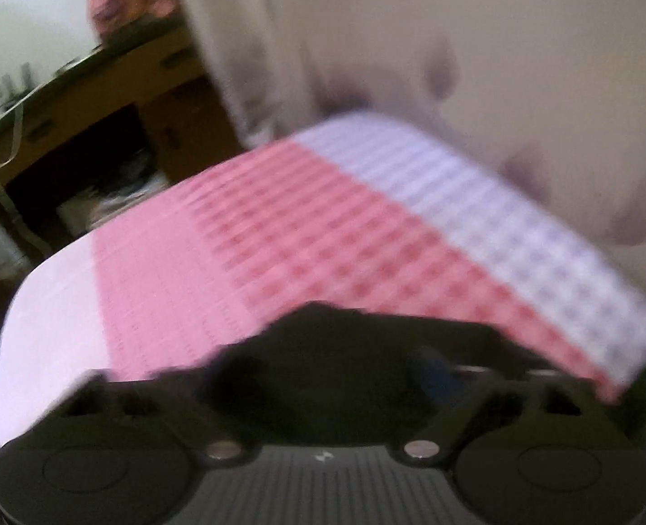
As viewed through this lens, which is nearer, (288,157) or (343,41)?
(343,41)

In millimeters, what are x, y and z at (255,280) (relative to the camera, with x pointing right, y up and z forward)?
(-57, -15, 280)

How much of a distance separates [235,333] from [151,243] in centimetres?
17.2

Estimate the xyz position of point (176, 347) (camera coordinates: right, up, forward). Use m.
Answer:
(-0.118, -0.067, 0.247)

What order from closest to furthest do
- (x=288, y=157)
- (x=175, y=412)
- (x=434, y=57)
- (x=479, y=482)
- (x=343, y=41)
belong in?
(x=479, y=482), (x=175, y=412), (x=434, y=57), (x=343, y=41), (x=288, y=157)

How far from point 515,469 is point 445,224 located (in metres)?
0.257

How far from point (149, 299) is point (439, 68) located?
32.5 cm

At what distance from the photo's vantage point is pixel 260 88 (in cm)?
69.8

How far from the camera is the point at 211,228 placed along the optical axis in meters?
0.337

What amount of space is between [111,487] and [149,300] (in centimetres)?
27.8

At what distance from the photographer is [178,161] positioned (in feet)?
2.708

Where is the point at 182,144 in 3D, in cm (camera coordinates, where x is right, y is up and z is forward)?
(-36.9, 31.4, 79.8)

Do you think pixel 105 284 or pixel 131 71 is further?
pixel 131 71

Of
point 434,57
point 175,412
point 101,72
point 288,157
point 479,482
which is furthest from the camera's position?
point 101,72

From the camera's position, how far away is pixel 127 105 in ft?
2.179

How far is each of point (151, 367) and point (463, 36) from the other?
346mm

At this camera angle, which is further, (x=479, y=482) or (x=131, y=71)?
(x=131, y=71)

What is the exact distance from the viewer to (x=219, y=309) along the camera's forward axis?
266mm

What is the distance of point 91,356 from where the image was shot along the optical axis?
253 millimetres

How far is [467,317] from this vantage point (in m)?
0.221

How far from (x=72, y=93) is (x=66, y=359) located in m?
0.700

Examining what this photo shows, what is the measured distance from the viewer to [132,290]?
0.299 meters

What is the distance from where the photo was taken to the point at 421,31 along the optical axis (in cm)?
21.9
